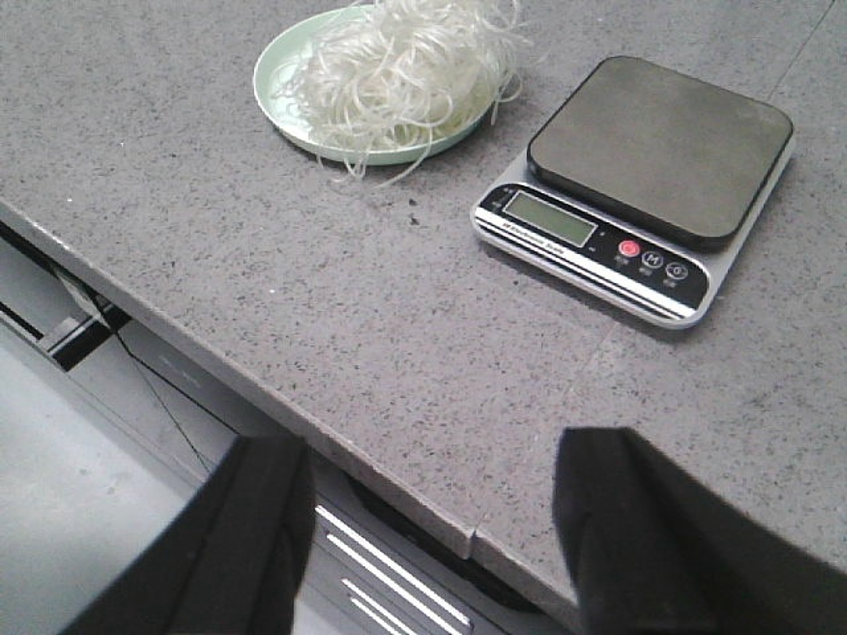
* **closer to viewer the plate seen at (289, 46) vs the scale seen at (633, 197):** the scale
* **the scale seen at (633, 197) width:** 0.14 m
